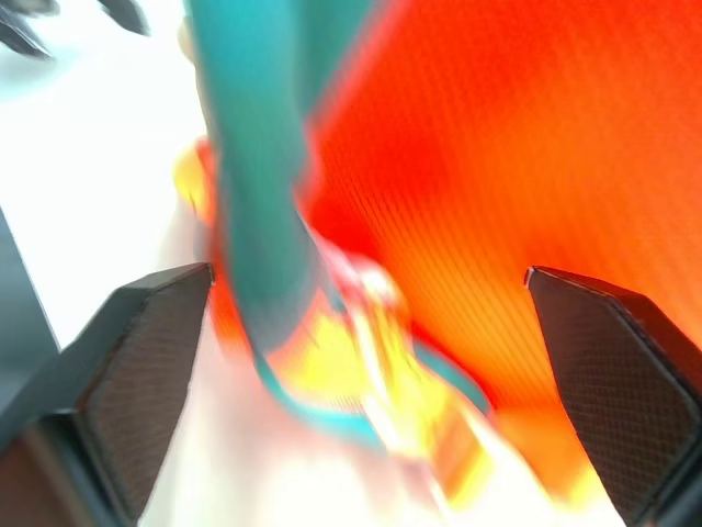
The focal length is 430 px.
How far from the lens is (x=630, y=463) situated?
0.219 ft

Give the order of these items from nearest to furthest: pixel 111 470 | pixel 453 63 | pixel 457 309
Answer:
1. pixel 111 470
2. pixel 453 63
3. pixel 457 309

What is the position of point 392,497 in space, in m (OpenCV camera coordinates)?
(0.018, 0.092, 0.169)

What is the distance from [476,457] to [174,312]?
108mm

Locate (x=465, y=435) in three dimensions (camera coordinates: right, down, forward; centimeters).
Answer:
(3.9, 5.5, 13.8)

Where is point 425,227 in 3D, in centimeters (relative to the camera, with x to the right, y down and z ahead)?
(2.1, -0.9, 11.5)

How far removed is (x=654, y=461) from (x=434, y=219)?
67 millimetres

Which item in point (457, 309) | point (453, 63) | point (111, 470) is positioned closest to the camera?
point (111, 470)

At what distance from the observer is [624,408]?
2.65 inches

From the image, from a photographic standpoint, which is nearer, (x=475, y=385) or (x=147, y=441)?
(x=147, y=441)

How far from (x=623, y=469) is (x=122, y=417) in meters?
0.077

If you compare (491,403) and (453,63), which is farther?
(491,403)

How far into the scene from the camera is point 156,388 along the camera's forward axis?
71 millimetres

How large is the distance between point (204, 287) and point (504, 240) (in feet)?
0.233

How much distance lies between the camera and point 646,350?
63mm

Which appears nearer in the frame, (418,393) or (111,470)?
(111,470)

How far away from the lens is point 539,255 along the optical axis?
0.332 feet

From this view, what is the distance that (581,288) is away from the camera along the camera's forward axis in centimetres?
8.0

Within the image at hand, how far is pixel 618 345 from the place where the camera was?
0.069 m

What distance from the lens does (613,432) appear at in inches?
2.77

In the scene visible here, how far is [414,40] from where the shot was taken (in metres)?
0.083

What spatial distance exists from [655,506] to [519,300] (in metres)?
0.053
